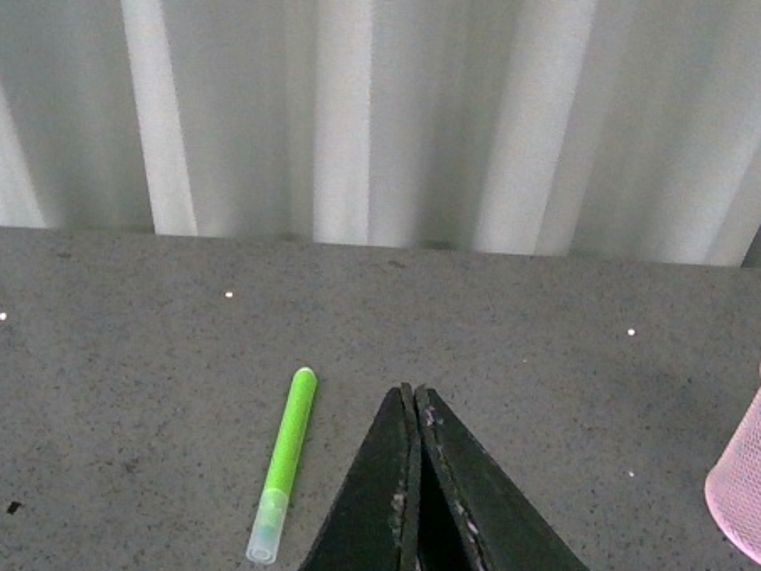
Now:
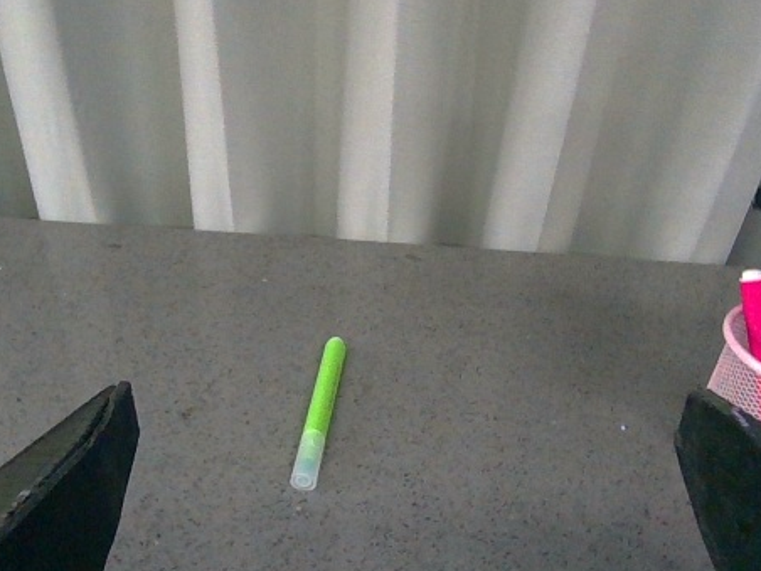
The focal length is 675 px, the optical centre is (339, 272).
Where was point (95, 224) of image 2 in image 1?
[43, 229]
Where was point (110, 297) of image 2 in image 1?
[54, 318]
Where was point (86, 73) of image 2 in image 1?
[23, 62]
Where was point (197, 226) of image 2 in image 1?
[158, 229]
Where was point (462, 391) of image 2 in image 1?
hidden
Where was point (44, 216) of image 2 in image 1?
out of view
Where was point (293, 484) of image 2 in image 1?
[250, 557]
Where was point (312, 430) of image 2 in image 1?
[272, 489]
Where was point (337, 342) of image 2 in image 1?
[306, 375]
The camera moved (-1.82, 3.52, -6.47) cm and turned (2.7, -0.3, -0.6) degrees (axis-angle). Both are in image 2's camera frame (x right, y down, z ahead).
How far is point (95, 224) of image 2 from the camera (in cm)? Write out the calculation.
In image 1: (43, 229)
Lens distortion: small
Corrected for the turn = (43, 229) rotated by (-2.7, 0.3, 0.6) degrees = (48, 258)
Shift in x = 48 - 95 = -47 px
Pixels from centre = 48 - 339 = -291 px
Depth = (focal length * move right - pixels from centre * move ahead) / shift = (675 * (-1.82) - (-291) * (-6.47)) / (-47) = (-1228.5 - 1882.77) / (-47) = -3111.27 / (-47) = 66.2 cm
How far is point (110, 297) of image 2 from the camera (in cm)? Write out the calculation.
In image 1: (54, 318)
Lens distortion: small
Corrected for the turn = (54, 318) rotated by (-2.7, 0.3, 0.6) degrees = (56, 347)
Shift in x = 56 - 110 = -54 px
Pixels from centre = 56 - 339 = -283 px
Depth = (focal length * move right - pixels from centre * move ahead) / shift = (675 * (-1.82) - (-283) * (-6.47)) / (-54) = (-1228.5 - 1831.01) / (-54) = -3059.51 / (-54) = 56.7 cm
